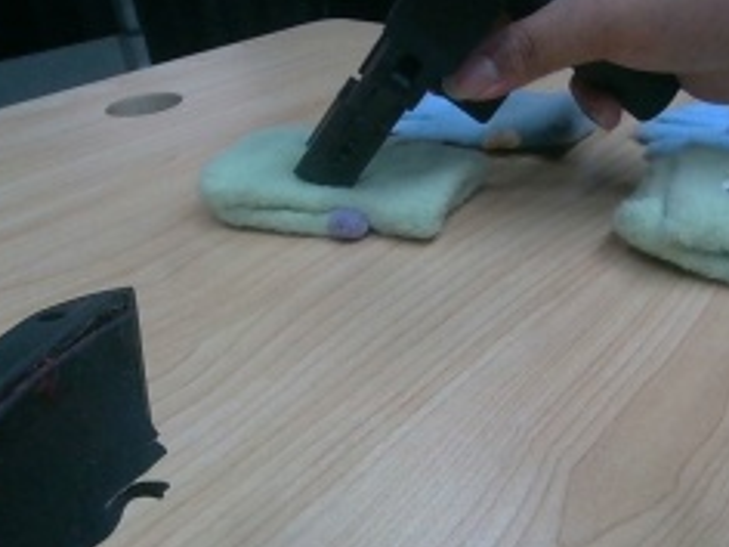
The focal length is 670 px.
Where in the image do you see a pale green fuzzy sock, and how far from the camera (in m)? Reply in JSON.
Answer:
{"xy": [406, 190], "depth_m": 0.276}

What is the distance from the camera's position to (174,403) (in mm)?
200

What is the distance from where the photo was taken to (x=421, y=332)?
219 millimetres

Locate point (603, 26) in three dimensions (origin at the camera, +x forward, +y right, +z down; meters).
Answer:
(0.221, 0.080, -0.083)

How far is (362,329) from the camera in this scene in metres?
0.223

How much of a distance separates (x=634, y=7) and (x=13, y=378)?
0.214 metres

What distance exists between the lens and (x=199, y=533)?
0.160 meters

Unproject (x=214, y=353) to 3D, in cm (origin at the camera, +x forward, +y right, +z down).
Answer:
(21.8, -4.8, 2.6)

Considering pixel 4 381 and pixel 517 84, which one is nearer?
pixel 4 381

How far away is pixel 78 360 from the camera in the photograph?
76mm

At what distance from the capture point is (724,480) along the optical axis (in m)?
0.156

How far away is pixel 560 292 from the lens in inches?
9.10

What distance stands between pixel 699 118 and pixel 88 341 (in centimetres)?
33.6

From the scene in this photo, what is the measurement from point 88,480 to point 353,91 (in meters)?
0.197

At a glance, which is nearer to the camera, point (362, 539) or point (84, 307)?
point (84, 307)

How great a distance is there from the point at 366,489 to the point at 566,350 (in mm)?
79

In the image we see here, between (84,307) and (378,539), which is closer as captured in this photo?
(84,307)

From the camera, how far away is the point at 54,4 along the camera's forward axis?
163.7 cm
